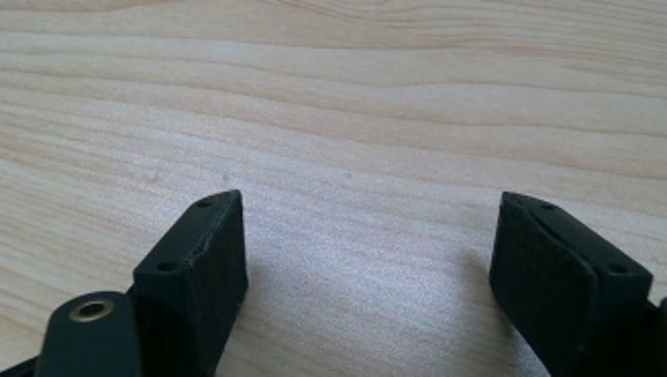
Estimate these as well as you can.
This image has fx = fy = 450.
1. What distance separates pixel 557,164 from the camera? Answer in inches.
4.9 in
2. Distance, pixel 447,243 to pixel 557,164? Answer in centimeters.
4.2 cm
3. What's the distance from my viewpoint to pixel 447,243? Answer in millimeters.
111 mm
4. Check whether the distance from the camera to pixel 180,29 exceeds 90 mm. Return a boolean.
true
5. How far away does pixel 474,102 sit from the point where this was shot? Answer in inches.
5.3 in
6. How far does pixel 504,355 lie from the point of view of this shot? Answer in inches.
3.8 in
